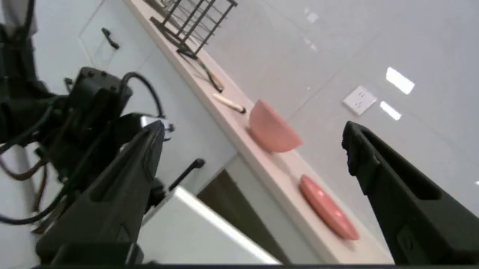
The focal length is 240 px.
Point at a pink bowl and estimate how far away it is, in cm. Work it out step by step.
Pixel: (273, 128)
Endpoints: (250, 111), (289, 150)
Size in pixels = √((289 − 250)² + (150 − 111)²) = 55 px
Physical size ≈ 12.5 cm
Depth = focal length × physical size ÷ size in pixels = 240 × 12.5 ÷ 55 = 54.5 cm
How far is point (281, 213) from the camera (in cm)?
40.6
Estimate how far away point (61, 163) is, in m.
0.269
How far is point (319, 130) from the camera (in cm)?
99.4
